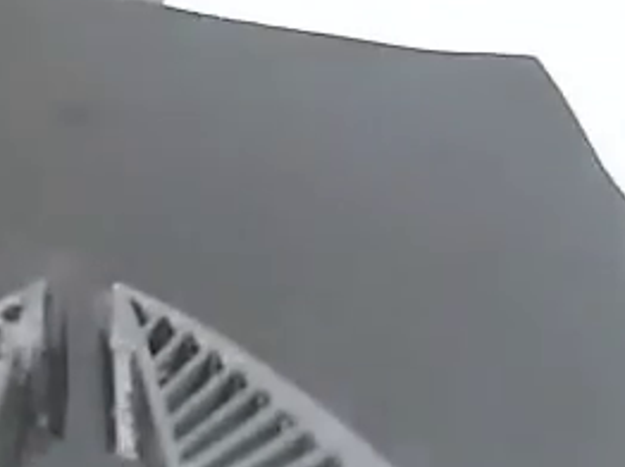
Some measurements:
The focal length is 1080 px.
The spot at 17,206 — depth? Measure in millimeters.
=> 399 millimeters
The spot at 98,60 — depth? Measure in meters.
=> 0.473 meters
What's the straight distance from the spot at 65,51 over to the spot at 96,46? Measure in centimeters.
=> 1.6 centimeters
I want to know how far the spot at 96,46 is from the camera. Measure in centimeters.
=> 47.8 centimeters
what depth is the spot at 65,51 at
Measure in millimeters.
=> 468 millimeters
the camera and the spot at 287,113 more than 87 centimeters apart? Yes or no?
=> no
